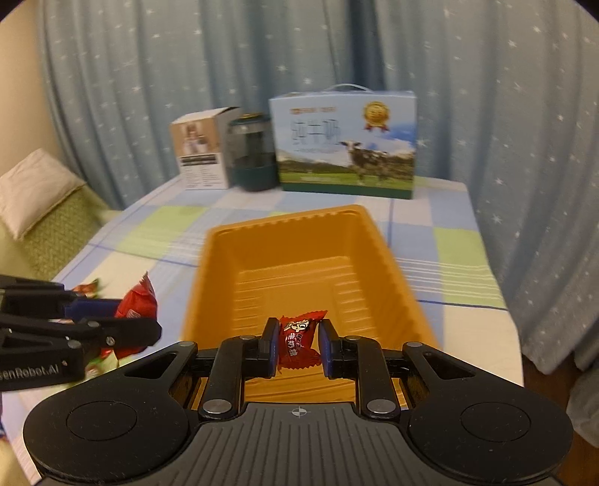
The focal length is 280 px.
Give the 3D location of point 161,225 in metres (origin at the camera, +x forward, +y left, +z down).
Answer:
(0.544, 0.290, -0.072)

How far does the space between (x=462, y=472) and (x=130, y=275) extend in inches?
19.79

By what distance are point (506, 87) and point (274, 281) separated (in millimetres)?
681

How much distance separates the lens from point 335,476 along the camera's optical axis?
38 millimetres

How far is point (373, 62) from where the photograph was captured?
22.11 inches

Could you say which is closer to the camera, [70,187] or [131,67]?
[131,67]

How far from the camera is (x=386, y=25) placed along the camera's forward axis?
0.433 metres

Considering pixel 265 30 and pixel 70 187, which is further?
pixel 70 187

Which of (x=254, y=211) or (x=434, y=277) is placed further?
(x=254, y=211)

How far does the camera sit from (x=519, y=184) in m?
0.547

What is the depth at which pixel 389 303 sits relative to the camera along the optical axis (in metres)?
0.263

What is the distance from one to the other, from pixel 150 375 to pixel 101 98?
1.340 metres

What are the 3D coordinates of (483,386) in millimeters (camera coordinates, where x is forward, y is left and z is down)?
(57, -49, 34)

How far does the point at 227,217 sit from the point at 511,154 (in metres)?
0.700

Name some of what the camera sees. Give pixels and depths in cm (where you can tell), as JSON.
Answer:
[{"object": "smaller red wrapped candy", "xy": [299, 338], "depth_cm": 13.3}, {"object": "cushion", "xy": [34, 187]}]

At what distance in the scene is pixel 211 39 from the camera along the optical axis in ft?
1.986

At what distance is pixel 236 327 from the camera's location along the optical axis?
12.51 inches

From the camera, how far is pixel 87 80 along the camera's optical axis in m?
0.780
